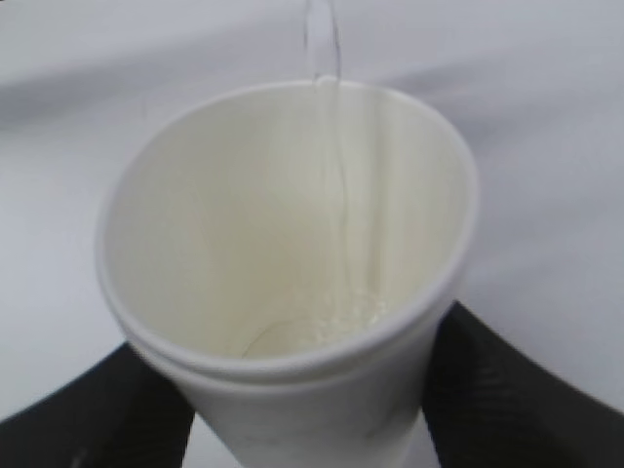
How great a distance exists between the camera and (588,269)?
22.8 cm

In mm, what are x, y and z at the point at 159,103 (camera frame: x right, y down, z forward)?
(-121, -88, 375)

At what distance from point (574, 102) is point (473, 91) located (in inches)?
2.58

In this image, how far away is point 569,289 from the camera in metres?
0.222

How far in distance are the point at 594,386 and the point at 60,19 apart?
1.875 ft

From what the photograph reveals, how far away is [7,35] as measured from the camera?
19.60 inches

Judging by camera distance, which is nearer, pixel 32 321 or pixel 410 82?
pixel 32 321

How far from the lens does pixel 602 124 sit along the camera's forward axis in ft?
0.995

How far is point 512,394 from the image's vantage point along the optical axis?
0.247 feet

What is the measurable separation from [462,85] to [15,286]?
1.029ft

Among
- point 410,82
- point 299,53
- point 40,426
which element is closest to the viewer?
point 40,426

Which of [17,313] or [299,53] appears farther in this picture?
[299,53]

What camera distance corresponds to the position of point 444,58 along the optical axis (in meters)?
0.381

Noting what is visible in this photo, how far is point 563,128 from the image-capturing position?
0.998ft

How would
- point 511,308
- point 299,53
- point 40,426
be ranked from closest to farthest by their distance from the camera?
point 40,426, point 511,308, point 299,53

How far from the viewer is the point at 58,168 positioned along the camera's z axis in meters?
0.329

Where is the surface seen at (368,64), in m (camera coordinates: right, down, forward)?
(0.044, -0.123, 0.388)

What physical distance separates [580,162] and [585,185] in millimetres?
21

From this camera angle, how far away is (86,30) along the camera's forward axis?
1.599 ft

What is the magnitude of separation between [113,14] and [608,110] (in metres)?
0.473

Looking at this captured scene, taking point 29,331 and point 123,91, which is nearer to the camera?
point 29,331

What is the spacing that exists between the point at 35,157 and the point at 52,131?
0.032 metres

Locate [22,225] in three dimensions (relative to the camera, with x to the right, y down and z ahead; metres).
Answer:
(-0.175, 0.006, 0.290)
